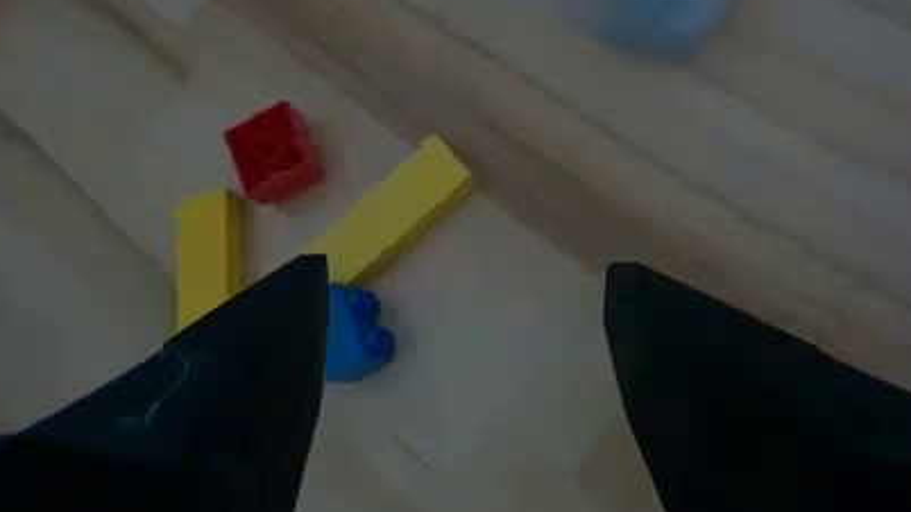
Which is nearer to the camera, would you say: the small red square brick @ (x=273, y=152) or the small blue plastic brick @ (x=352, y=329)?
small blue plastic brick

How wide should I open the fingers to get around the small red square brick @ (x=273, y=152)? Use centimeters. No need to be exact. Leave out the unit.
4

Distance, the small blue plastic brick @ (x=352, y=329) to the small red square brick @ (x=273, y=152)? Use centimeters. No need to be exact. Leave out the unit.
9

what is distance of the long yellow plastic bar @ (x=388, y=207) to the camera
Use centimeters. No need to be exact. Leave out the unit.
30

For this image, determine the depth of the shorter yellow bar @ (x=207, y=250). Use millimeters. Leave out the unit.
312

